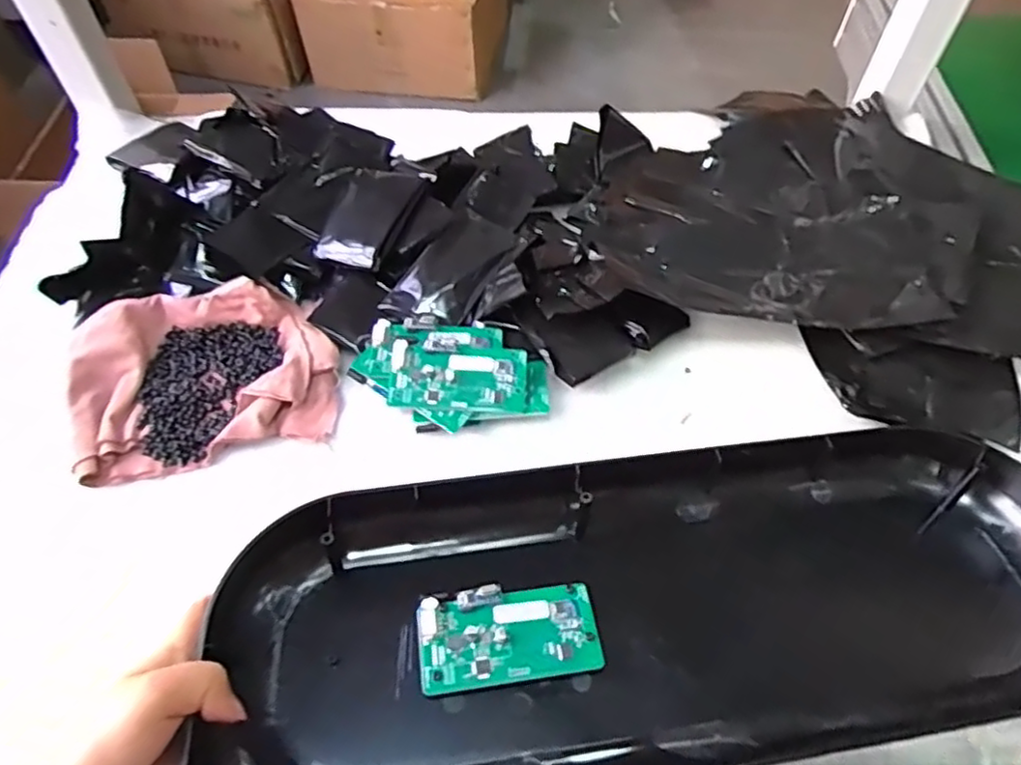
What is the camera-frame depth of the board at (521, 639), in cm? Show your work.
Opposite edges: (418, 649), (596, 622)
Actual span parallel to the image plane: about 9.7 cm
Span in the image = sqrt((596 - 418)^2 + (649 - 622)^2) = 180 px
Focal length: about 680 px
Distance = focal length * actual span / span in the image = 680 * 9.7 / 180 = 36.6 cm
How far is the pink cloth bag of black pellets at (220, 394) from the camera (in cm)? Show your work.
Opposite edges: (68, 402), (338, 353)
Actual span parallel to the image plane: about 19.3 cm
Span in the image = sqrt((338 - 68)^2 + (402 - 353)^2) = 274 px
Distance = focal length * actual span / span in the image = 680 * 19.3 / 274 = 47.9 cm
